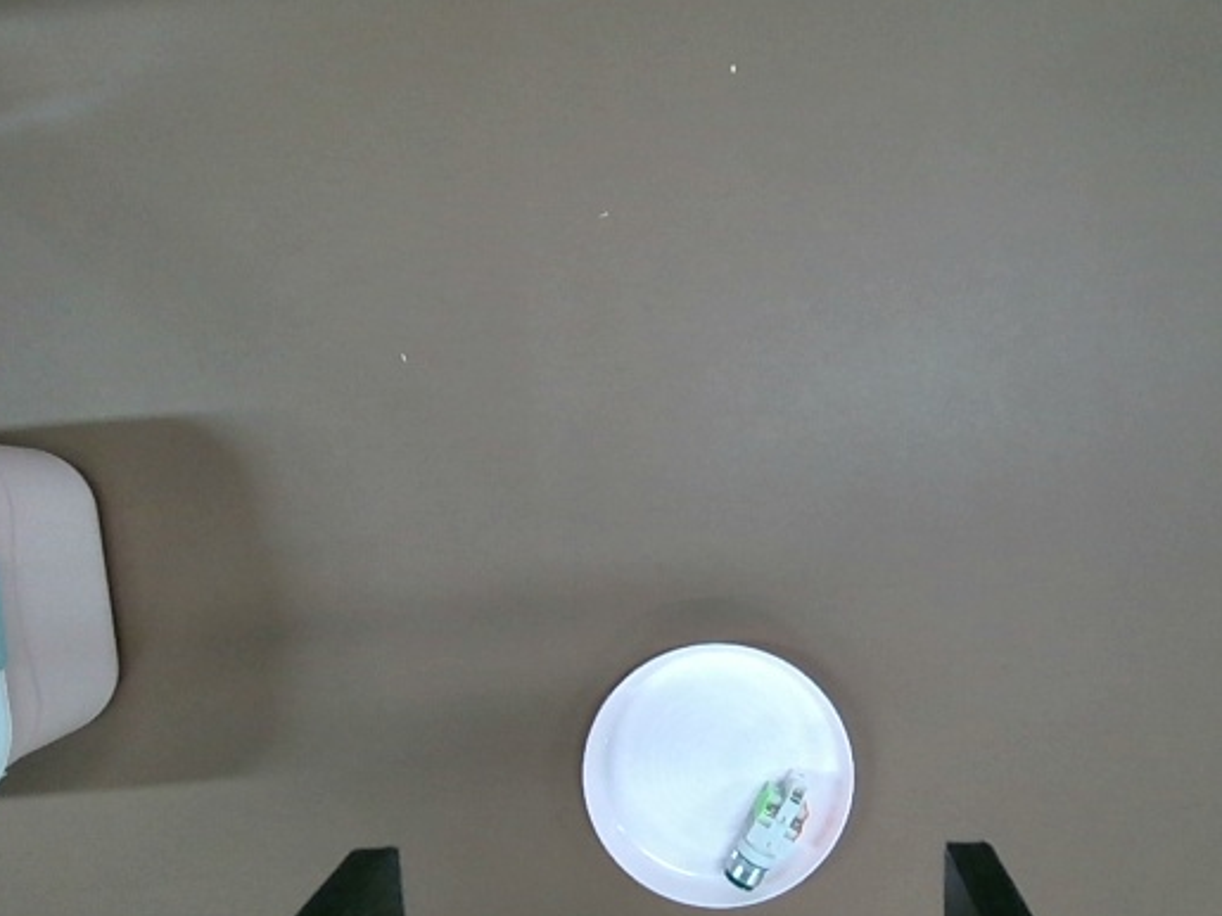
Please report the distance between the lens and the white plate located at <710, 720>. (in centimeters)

Roughly 63 centimeters.

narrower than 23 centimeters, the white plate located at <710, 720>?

yep

